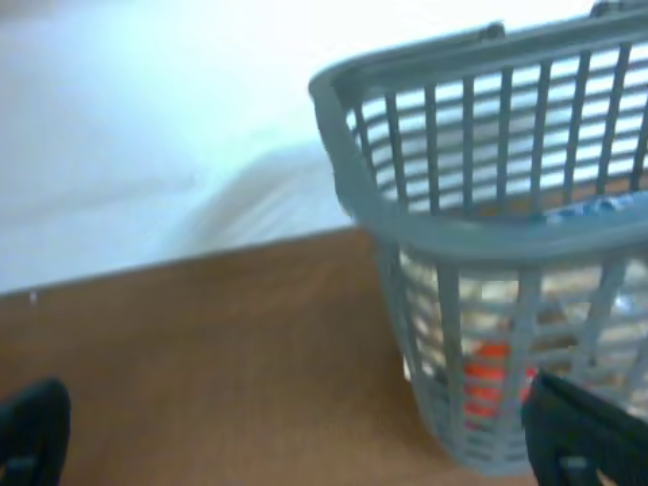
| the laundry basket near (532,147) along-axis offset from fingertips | 0.366 metres |
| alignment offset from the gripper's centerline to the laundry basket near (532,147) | right: 0.222 metres / down: 0.034 metres |
